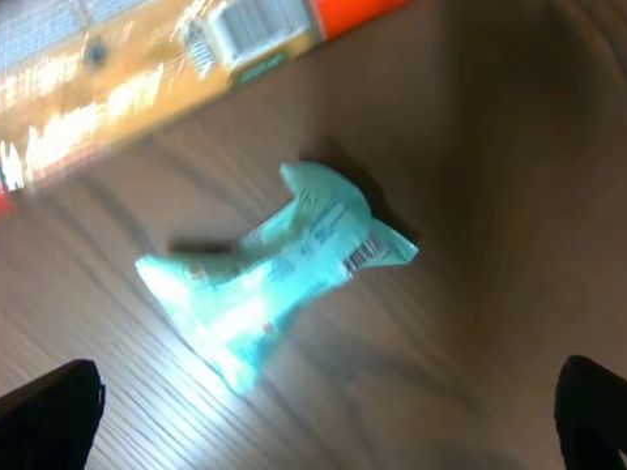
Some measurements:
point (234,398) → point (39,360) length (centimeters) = 12
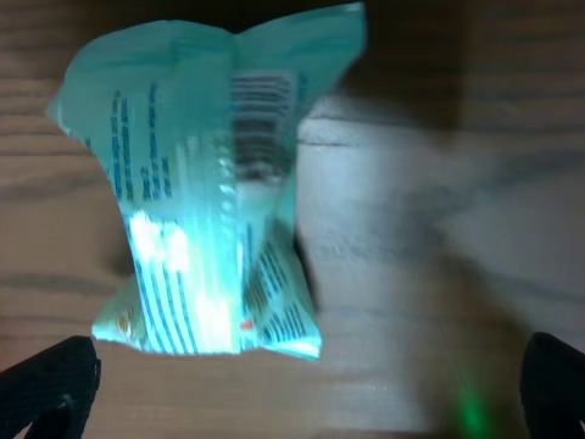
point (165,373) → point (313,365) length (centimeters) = 8
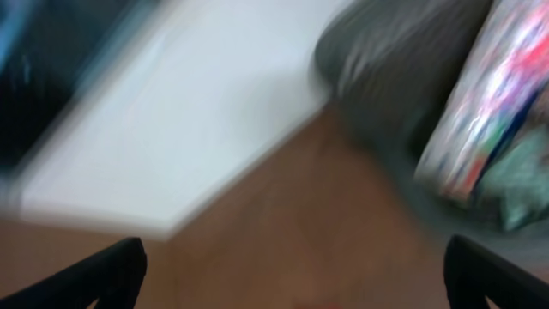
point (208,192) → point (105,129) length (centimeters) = 34
